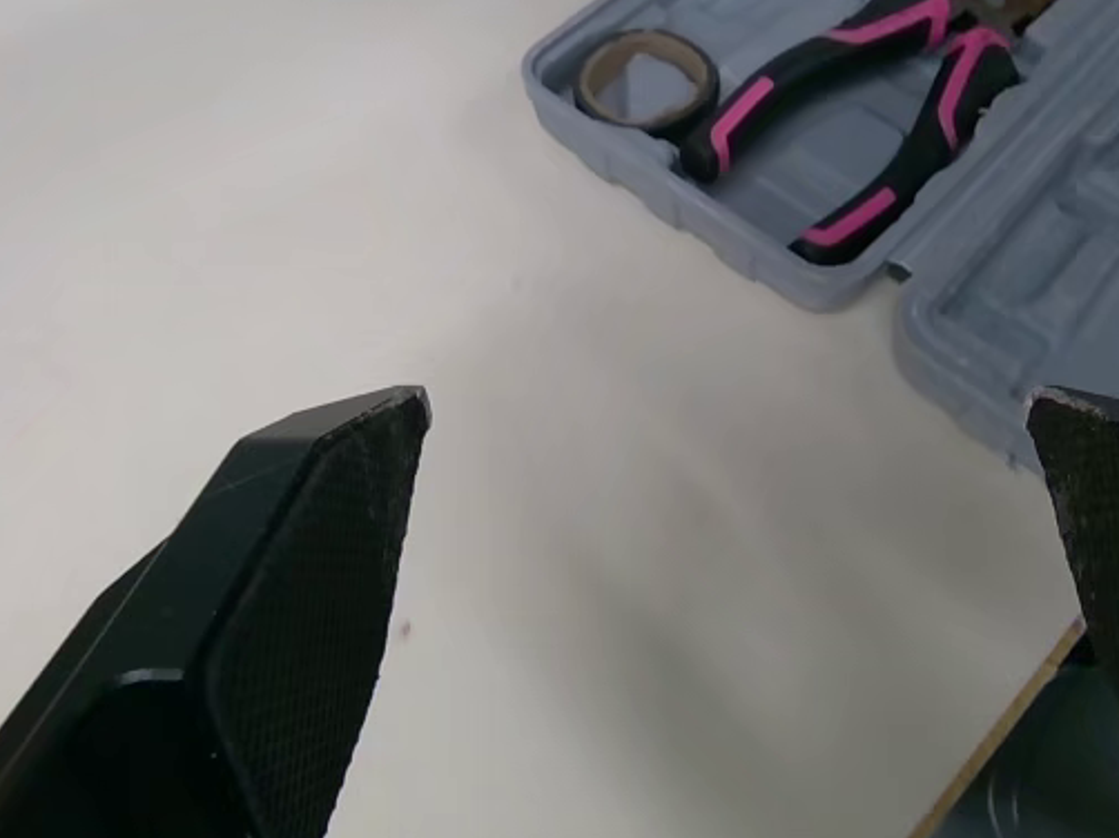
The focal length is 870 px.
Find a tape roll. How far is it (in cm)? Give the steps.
Location: (607, 65)
Opposite edges: (586, 60), (716, 102)
Size in the image = sqrt((716 - 586)^2 + (102 - 60)^2) = 137 px
Physical size ≈ 4.2 cm
Distance = focal length * physical size / size in the image = 870 * 4.2 / 137 = 26.7 cm
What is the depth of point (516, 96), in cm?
27.3
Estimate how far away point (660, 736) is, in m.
0.178
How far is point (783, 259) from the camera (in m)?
0.216
